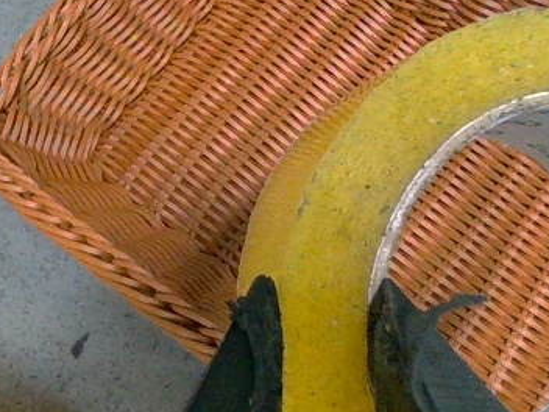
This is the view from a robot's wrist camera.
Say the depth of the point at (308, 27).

That's 0.338 m.

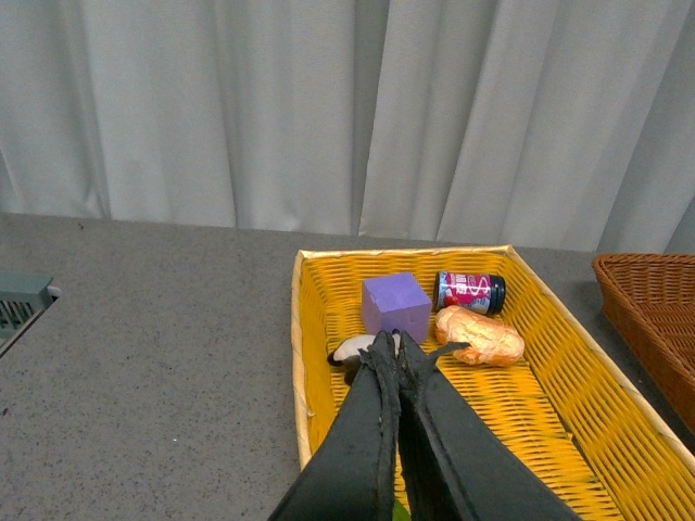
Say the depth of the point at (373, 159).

That's 0.602 m.

